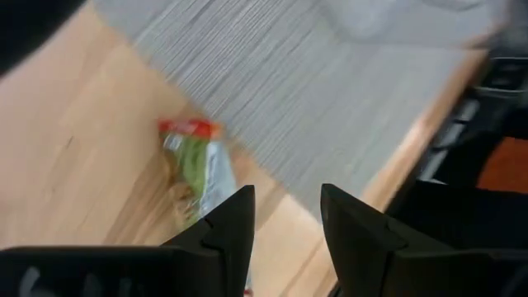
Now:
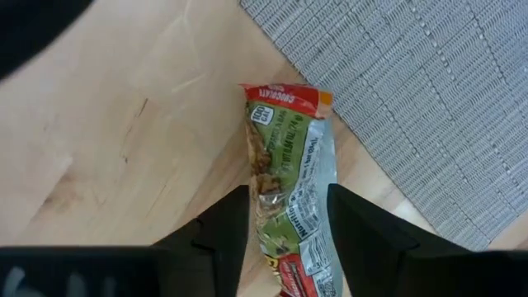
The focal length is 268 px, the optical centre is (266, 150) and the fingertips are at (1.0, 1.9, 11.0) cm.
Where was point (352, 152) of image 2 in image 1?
[246, 162]
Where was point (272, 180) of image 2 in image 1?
[186, 189]
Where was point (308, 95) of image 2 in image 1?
[205, 125]
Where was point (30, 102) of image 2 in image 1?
out of view
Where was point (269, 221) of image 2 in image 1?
[185, 220]
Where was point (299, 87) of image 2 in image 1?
[197, 121]
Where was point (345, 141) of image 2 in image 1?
[239, 155]
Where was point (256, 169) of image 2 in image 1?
[172, 182]
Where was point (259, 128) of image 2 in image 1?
[172, 151]
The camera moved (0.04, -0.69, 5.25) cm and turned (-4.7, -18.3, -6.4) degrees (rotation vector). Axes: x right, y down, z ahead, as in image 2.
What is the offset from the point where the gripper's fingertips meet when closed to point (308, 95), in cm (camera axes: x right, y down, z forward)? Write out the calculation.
Match in image 1: (205, 125)
Lens distortion: small
With the camera's turn undone = (205, 125) rotated by (4.7, 18.3, 6.4) degrees = (296, 101)
Disparity in x = 296 - 308 = -12 px
Pixels from centre = 296 - 266 = 30 px
Depth = (focal length * move right - pixels from centre * move ahead) / disparity = (268 * 0.04 - 30 * 5.25) / (-12) = (10.72 - 157.5) / (-12) = -146.78 / (-12) = 12.2 cm
Right of the camera = (x - centre x) * depth / focal length = (308 - 266) * 12.2 / 268 = 1.9 cm
Down from the camera = (y - centre y) * depth / focal length = (95 - 150) * 12.2 / 268 = -2.5 cm
Offset = (right, down, depth) - fingertips = (1.9, -2.5, 12.2) - (1.0, 1.9, 11.0) = (0.9, -4.4, 1.2) cm
Would the fingertips close on that exact spot? no
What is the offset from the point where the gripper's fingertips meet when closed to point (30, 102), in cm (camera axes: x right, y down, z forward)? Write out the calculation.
Match in image 1: out of view, so can't triangulate
Estimated depth ~ 12.1 cm
Right of the camera = (x - centre x) * depth / focal length = (30 - 266) * 12.1 / 268 = -10.7 cm
Down from the camera = (y - centre y) * depth / focal length = (102 - 150) * 12.1 / 268 = -2.2 cm
Offset = (right, down, depth) - fingertips = (-10.7, -2.2, 12.1) - (1.0, 1.9, 11.0) = (-11.7, -4.1, 1.1) cm
Would the fingertips close on that exact spot? no
